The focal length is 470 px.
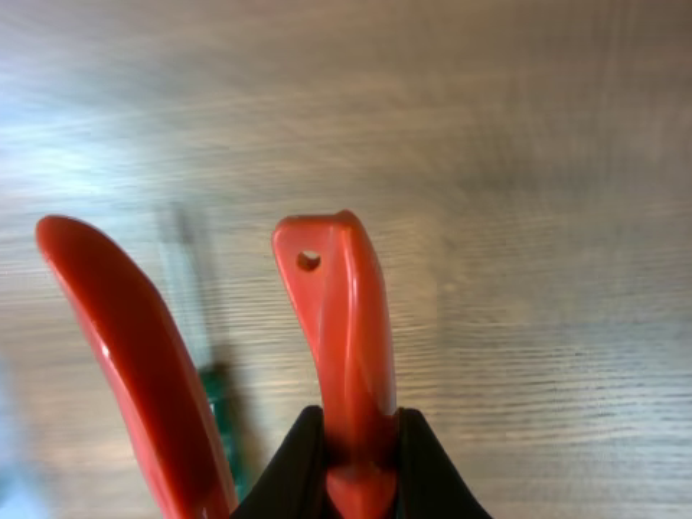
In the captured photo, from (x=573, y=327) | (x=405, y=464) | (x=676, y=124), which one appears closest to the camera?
(x=405, y=464)

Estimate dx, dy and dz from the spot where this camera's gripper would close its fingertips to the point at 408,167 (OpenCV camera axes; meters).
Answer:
(0.019, -0.066, 0.067)

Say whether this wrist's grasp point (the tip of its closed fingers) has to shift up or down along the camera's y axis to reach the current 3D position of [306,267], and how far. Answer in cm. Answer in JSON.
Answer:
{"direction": "up", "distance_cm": 3.3}

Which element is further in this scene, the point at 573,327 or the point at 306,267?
the point at 573,327

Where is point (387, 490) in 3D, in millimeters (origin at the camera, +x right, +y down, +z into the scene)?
(7, 39, 78)

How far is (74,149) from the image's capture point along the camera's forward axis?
0.177 metres

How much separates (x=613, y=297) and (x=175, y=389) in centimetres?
14.8

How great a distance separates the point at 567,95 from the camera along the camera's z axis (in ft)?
0.490

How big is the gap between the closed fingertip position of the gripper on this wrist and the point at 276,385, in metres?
0.103

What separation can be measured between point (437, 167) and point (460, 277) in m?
0.041

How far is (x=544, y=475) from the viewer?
0.187 metres

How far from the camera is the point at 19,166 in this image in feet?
0.596

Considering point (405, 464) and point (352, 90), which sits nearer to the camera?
point (405, 464)

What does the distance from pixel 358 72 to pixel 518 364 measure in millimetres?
121

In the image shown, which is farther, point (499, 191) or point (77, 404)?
point (77, 404)

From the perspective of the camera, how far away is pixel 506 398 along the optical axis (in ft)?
0.591

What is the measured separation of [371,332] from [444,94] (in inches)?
4.08

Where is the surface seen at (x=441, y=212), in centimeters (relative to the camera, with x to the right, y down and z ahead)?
(3.4, -1.7, 16.5)

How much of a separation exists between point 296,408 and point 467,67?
0.474 feet

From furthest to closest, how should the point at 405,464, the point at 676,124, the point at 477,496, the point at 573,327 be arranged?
the point at 477,496 > the point at 573,327 > the point at 676,124 > the point at 405,464

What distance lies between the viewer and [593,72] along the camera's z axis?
0.481 ft

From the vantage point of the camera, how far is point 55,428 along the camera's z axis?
0.212 meters

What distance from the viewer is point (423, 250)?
0.555ft

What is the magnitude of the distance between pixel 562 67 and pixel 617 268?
0.072 meters

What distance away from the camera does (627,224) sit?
0.157 m

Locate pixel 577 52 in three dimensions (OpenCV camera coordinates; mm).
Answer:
(74, -66, 146)

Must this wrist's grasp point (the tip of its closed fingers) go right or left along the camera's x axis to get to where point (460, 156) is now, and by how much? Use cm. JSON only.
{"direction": "right", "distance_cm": 3.6}
